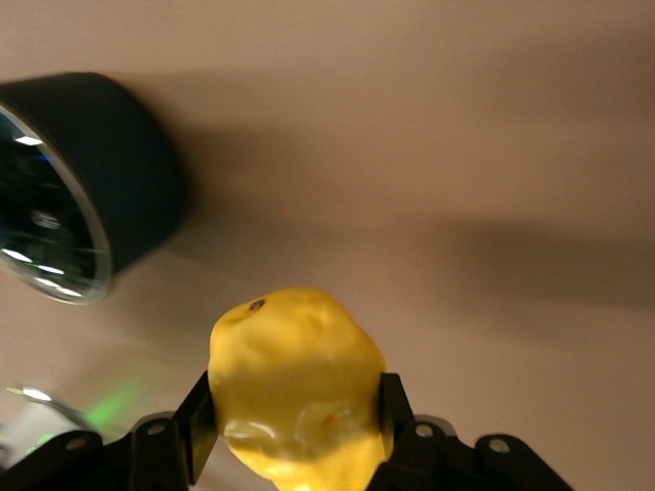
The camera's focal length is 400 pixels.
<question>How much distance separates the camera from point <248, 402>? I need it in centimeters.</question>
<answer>Estimated at 12.5 centimeters.</answer>
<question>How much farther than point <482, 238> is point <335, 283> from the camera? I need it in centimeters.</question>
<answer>Approximately 6.7 centimeters.</answer>
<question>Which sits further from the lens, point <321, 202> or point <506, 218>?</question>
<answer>I think point <321, 202>.</answer>
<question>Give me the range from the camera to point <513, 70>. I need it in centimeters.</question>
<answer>Estimated at 19.4 centimeters.</answer>
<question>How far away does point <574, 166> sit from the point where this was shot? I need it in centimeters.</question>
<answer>I'd say 20.4 centimeters.</answer>
